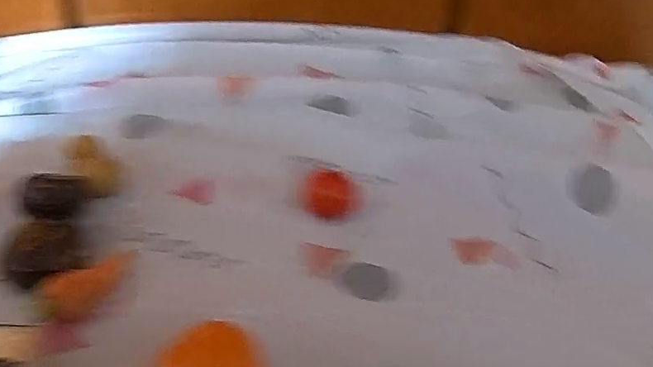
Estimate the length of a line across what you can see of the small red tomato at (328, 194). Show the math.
Real size ≈ 3.2 cm
Edge pixels: (302, 190), (359, 199)
Size in the image = √((359 - 302)² + (199 - 190)²) = 58 px
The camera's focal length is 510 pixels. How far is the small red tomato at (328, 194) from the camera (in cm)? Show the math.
Depth = focal length × real size / size in the image = 510 × 3.2 / 58 = 28.1 cm
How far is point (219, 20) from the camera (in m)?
0.460
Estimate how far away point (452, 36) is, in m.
0.451
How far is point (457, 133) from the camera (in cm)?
34.4
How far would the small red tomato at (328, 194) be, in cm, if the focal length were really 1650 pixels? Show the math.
Depth = focal length × real size / size in the image = 1650 × 3.2 / 58 = 91.0 cm
